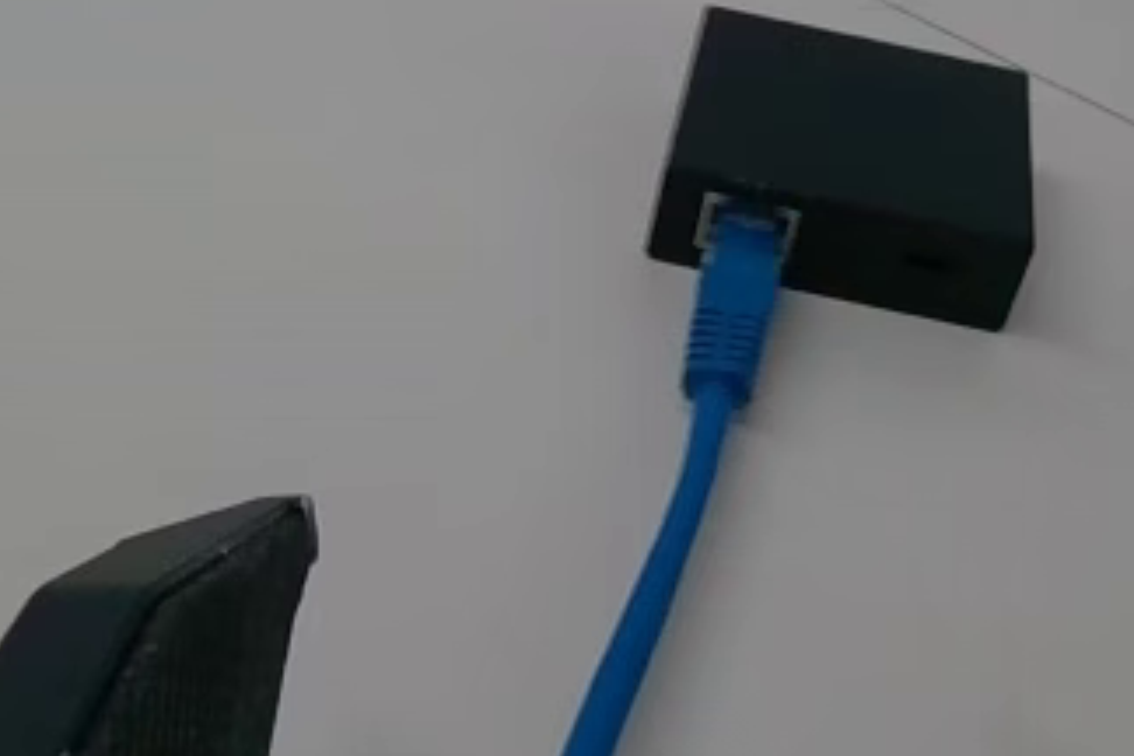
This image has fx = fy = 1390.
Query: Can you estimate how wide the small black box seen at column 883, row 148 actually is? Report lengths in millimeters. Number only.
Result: 55
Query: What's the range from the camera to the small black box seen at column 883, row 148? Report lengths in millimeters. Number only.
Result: 213
